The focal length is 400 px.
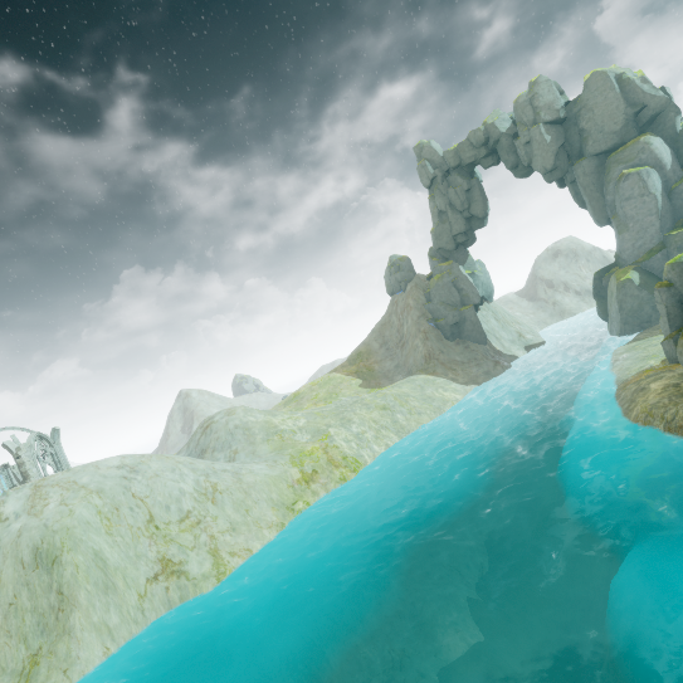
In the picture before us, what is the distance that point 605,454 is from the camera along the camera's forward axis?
829 inches

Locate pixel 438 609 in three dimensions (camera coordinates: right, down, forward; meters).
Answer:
(4.91, 13.62, 19.85)

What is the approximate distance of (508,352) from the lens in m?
51.1

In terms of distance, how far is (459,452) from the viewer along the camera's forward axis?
32.4 meters

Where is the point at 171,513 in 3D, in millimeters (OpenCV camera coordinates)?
(-10136, 10344, 23480)

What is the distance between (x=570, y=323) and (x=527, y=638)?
57.2m

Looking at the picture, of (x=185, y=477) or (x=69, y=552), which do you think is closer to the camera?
(x=69, y=552)

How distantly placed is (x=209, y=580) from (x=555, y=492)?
21690 millimetres

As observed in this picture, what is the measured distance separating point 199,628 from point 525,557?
19.8 m

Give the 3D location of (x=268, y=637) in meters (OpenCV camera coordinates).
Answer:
(-3.43, 13.96, 18.31)

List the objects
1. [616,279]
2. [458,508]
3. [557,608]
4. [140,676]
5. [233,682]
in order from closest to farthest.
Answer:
[233,682]
[140,676]
[557,608]
[458,508]
[616,279]

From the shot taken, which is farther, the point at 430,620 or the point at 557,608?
the point at 557,608

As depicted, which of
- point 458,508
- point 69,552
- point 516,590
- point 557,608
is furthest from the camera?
point 458,508

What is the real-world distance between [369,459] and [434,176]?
3901cm

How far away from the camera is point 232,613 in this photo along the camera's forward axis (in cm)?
1962

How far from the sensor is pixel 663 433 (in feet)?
58.9

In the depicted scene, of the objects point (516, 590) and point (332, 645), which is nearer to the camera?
point (332, 645)

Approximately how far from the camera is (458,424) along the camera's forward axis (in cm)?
3631

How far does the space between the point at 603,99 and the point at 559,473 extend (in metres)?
38.1

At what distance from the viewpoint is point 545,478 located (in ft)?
105

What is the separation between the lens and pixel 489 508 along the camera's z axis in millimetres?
27909

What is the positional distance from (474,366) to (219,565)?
34.5m

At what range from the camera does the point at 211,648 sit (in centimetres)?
1898
